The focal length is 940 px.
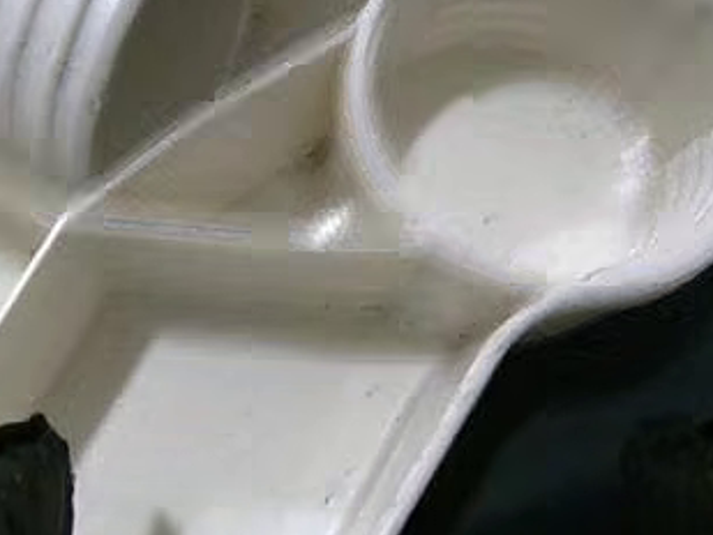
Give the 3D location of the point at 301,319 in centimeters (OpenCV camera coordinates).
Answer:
(-0.9, 0.8, 14.6)

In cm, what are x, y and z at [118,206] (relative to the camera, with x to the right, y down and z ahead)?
(-3.4, -0.9, 13.1)

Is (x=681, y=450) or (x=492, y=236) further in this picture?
(x=492, y=236)

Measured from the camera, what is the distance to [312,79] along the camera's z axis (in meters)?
0.142

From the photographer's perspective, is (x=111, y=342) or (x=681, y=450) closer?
(x=681, y=450)

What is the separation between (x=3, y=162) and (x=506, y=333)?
77 mm

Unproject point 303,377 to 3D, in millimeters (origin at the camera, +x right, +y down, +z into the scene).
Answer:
(-9, 17, 144)

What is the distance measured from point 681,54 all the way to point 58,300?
0.327 ft

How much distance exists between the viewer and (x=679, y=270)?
131 mm

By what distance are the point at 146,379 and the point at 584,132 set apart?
80mm

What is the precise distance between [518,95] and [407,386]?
1.99 inches

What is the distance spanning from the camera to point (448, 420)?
0.123m

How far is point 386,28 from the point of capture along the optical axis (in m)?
0.140

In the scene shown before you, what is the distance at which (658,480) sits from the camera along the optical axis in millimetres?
97

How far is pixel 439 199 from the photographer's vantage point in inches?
5.92

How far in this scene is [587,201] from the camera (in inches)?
6.00

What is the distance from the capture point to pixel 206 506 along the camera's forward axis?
0.140 m

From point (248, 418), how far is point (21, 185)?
50 mm

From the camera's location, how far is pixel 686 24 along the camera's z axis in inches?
5.67
